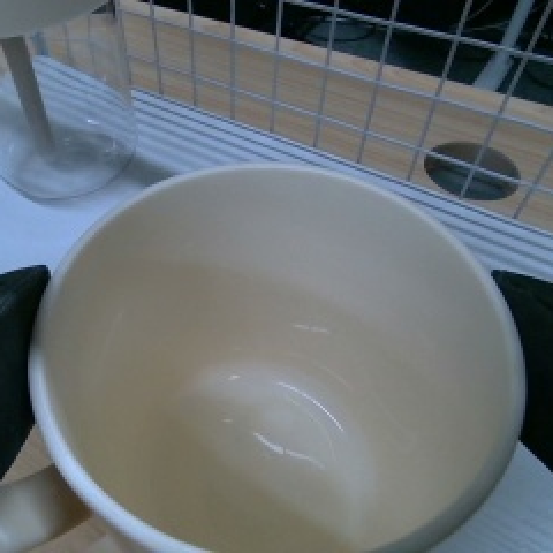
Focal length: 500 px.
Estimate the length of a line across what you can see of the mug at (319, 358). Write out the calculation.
True span ≈ 8.0 cm
Opposite edges: (31, 358), (521, 358)
Span in the image = 521 − 31 = 490 px
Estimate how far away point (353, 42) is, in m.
1.556
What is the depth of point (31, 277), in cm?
8.7
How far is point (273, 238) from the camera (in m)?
0.120
